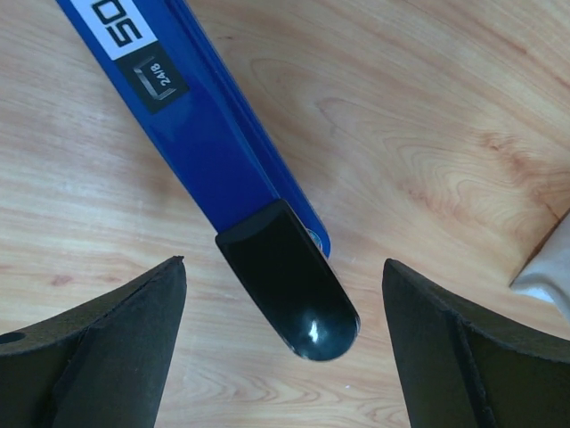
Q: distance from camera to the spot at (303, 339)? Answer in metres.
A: 0.128 m
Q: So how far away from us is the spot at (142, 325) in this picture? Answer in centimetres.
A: 10.1 cm
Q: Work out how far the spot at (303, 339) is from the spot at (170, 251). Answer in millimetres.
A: 81 mm
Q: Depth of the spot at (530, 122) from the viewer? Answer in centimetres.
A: 18.3 cm
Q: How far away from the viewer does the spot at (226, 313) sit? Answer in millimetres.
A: 203 mm
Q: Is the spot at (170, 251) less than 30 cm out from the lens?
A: yes
